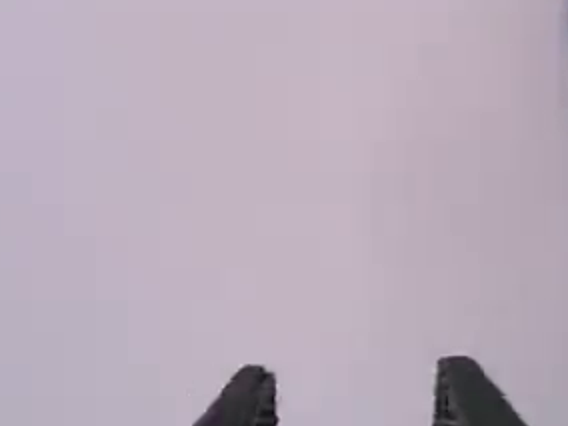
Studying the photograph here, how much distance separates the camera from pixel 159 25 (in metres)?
0.369

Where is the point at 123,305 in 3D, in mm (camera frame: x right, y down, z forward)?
(-57, 32, 295)

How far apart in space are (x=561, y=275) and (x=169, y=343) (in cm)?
14.3

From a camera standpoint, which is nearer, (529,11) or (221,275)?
(221,275)

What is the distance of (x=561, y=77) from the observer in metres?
0.333

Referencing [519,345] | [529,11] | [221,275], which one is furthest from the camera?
[529,11]

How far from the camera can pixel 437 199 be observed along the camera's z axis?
12.07 inches

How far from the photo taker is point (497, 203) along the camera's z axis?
30.4 cm

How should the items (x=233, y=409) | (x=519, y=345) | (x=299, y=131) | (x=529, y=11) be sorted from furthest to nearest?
1. (x=529, y=11)
2. (x=299, y=131)
3. (x=519, y=345)
4. (x=233, y=409)

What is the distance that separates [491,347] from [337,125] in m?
0.112

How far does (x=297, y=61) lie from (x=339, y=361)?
0.140 m

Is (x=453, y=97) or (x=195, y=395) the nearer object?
(x=195, y=395)

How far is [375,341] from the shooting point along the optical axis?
0.918 feet

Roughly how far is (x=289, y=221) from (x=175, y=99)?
8.1 cm

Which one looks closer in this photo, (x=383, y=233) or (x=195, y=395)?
(x=195, y=395)

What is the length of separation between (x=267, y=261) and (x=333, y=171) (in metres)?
0.047

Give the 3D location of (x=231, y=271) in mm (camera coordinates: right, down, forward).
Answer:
(-19, 21, 299)

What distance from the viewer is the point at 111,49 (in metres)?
0.363

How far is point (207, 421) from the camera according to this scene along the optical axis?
80 millimetres

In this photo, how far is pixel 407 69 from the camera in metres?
0.342

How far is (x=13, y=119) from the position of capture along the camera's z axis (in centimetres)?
34.6

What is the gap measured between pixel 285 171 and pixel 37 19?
15.2cm

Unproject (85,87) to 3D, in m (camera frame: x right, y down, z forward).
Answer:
(-0.088, -0.056, 0.352)
